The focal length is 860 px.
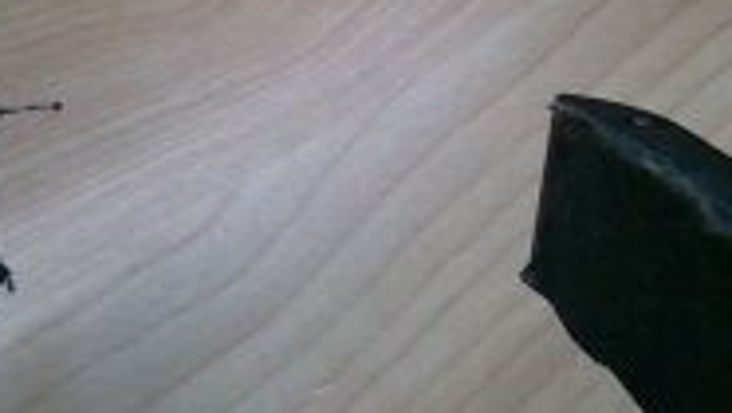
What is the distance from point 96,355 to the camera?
0.133 metres

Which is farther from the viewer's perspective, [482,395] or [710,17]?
[710,17]

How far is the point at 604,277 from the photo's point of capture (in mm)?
96

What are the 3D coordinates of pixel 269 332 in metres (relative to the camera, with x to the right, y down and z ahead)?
(-0.016, 0.021, 0.143)

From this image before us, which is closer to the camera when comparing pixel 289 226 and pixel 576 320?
pixel 576 320

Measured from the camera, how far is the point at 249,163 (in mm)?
154

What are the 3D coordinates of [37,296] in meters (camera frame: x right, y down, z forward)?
(-0.053, 0.015, 0.133)

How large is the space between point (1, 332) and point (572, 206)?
87 millimetres

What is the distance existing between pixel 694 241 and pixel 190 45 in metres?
0.105

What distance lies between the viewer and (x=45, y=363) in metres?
0.130

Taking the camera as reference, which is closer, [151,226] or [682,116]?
[151,226]

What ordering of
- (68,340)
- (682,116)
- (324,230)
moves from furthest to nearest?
(682,116), (324,230), (68,340)

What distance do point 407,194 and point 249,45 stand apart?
4.2 cm

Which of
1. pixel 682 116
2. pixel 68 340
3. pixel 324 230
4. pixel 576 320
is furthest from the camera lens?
pixel 682 116

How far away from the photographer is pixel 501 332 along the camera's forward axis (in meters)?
0.155

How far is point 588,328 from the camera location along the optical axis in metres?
0.099

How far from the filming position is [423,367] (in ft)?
0.488

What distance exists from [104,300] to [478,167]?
0.243 feet

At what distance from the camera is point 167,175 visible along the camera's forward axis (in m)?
0.149

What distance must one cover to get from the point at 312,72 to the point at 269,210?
31mm

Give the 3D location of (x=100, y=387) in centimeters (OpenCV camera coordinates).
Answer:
(-4.2, 2.9, 13.1)

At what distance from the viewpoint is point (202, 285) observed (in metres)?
0.143

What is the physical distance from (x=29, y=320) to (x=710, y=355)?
9.6 cm
